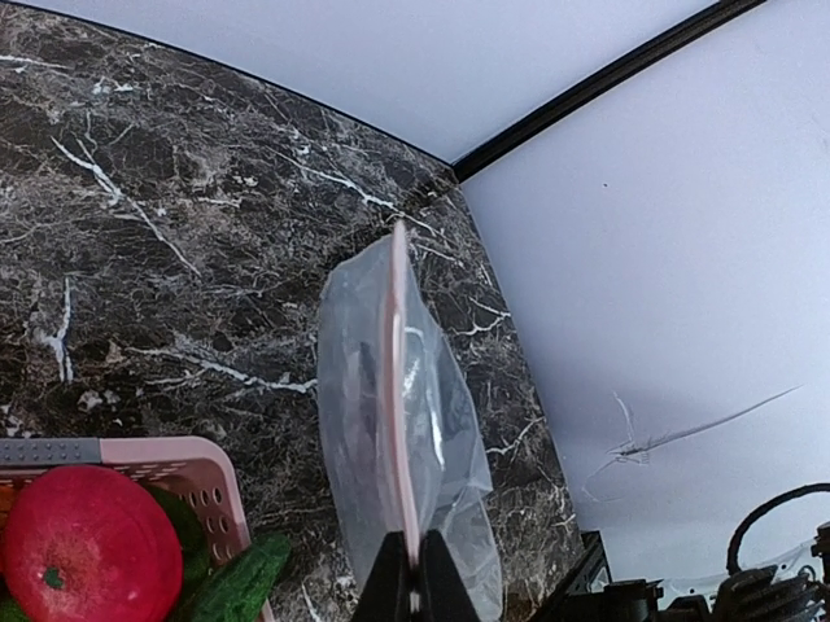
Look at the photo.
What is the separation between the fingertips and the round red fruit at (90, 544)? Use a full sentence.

The round red fruit at (90, 544) sits 4.4in from the gripper's fingertips.

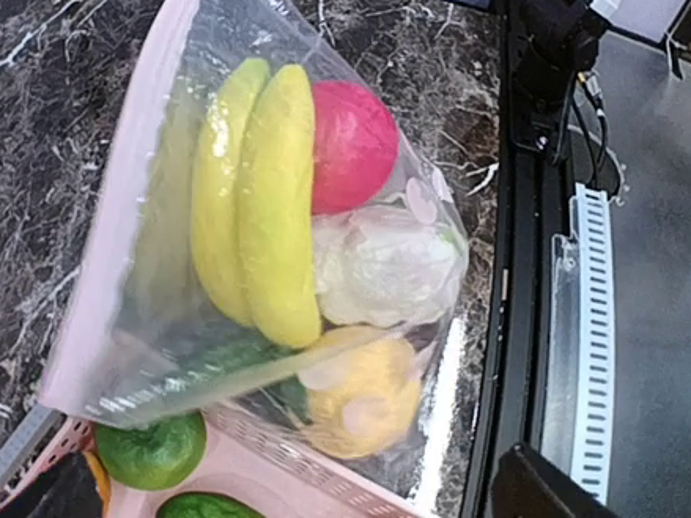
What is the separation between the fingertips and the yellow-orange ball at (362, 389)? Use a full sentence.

The yellow-orange ball at (362, 389) sits 7.2in from the gripper's fingertips.

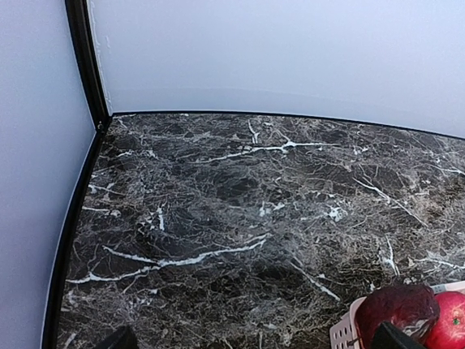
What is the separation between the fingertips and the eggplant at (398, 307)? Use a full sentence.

The eggplant at (398, 307) sits 6.8in from the gripper's fingertips.

